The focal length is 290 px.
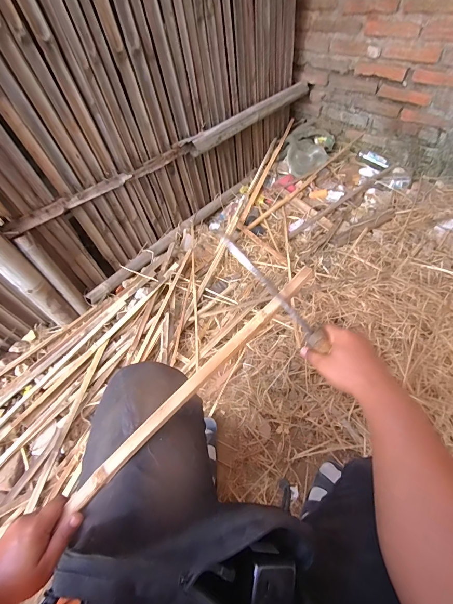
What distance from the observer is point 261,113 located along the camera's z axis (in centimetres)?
122.8

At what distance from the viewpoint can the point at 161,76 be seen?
922 mm

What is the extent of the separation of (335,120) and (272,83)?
374mm

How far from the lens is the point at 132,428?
43.4cm

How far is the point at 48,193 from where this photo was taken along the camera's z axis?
2.735ft

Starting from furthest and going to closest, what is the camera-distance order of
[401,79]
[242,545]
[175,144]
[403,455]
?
[401,79], [175,144], [403,455], [242,545]

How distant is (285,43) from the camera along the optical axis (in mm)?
1212

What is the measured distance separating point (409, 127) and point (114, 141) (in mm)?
1215

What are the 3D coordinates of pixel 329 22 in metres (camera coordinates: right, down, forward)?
(0.433, -1.179, 1.233)

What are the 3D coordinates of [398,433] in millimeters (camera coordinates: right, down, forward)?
(190, 145, 323)

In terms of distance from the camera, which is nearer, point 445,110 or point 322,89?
point 445,110

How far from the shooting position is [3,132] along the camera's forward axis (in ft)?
2.350

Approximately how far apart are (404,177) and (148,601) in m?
1.571

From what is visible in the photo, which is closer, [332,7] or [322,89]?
[332,7]

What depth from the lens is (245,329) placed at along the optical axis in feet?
1.508

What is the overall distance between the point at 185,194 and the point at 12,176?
596 millimetres

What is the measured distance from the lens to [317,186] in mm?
1330

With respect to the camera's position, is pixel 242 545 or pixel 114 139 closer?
pixel 242 545

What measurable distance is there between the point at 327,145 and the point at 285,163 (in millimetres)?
250

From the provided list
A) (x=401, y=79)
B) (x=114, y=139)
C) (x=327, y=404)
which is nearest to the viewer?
(x=327, y=404)

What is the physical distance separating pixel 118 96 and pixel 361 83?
1.061 meters

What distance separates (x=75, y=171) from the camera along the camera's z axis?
0.861m

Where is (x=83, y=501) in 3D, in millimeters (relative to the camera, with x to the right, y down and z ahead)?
(-198, 278, 406)
